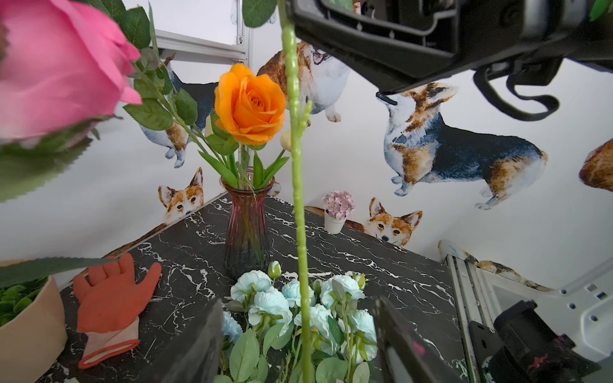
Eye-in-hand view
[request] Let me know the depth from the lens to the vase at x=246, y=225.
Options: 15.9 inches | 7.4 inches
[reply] 15.9 inches
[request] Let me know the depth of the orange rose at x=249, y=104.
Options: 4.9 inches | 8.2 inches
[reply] 8.2 inches
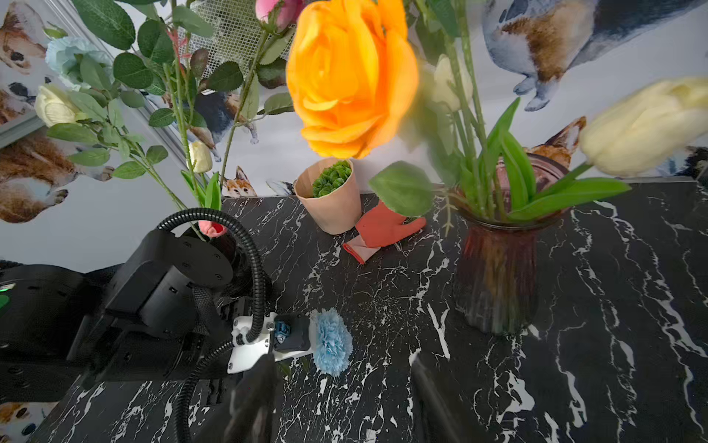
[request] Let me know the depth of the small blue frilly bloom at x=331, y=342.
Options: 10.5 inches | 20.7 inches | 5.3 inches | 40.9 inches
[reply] 10.5 inches
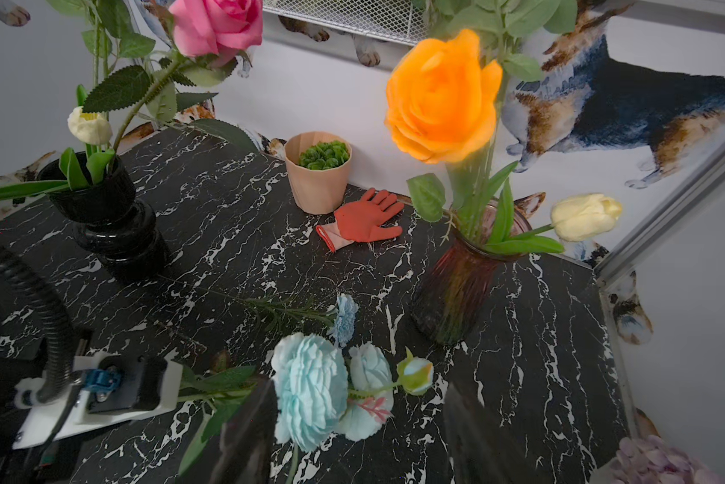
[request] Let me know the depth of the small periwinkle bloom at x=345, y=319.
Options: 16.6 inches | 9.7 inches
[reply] 16.6 inches
